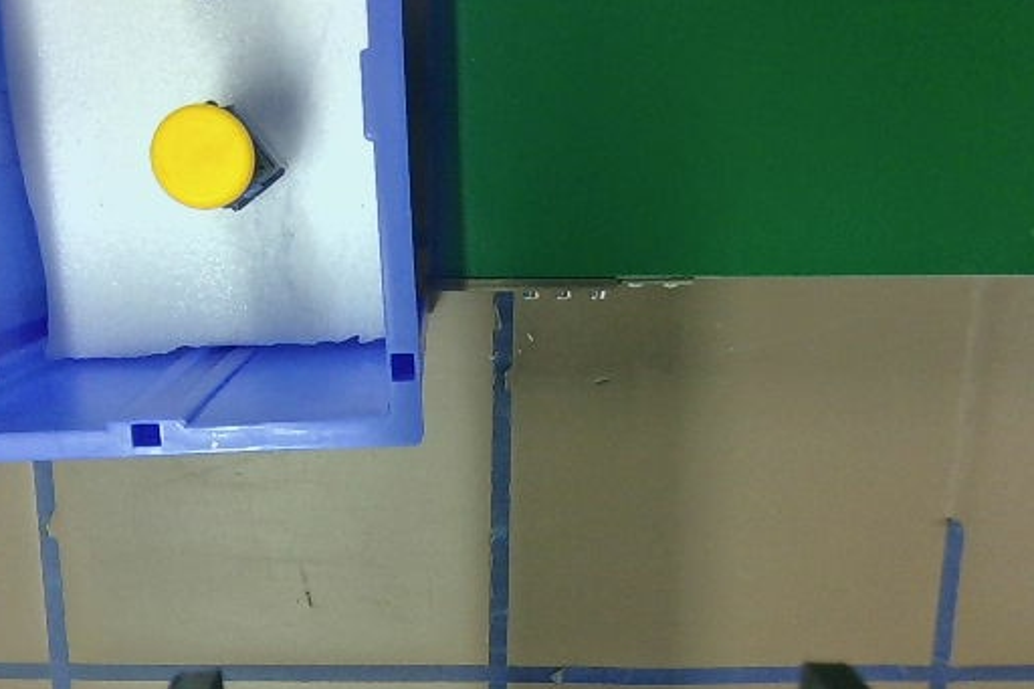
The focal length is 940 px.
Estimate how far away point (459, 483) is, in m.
0.485
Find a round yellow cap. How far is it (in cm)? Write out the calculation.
Position in the image: (204, 152)
Edge pixels: (166, 118), (241, 194)
Span in pixels = √((241 − 166)² + (194 − 118)²) = 107 px
Actual span ≈ 3.9 cm
Depth = focal length × actual span / span in pixels = 940 × 3.9 / 107 = 34.3 cm
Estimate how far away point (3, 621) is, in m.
0.504
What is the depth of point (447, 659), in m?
0.506
